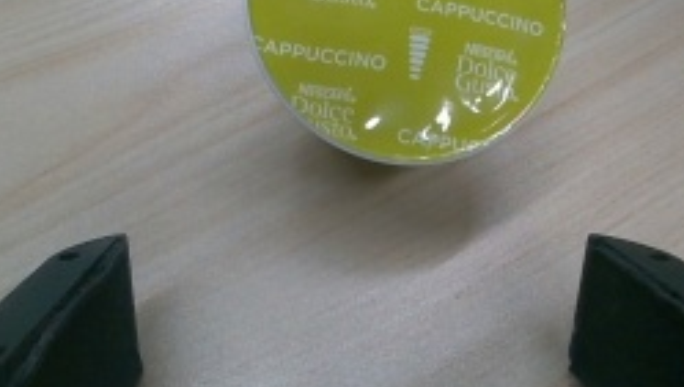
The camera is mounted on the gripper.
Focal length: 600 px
What's the camera depth reading for pixel [72, 286]? Report lengths in inches. Number only.
Answer:
2.8
From the viewpoint of this shot, is pixel [201, 281] under 2.1 in away? Reply YES or NO.
Answer:
NO
Quick one: depth of pixel [578, 336]? Report lengths in inches. Number only.
Answer:
4.1
Judging from the image, how far is pixel [578, 336] from pixel [358, 319]? Report lengths in inches. Number only.
Answer:
1.5
Looking at this photo, what's the depth of pixel [358, 319]? Report lengths in inches. Number only.
Answer:
4.4
Depth reading at pixel [660, 347]? Report lengths in inches. Number only.
Answer:
2.9
Compute the depth of pixel [399, 338] in camera coordinates. Report lengths in inches. Number only.
Answer:
4.3
What's the straight distance from pixel [72, 286] over to pixel [201, 281]? Report lengths in inches. Number only.
Answer:
1.7
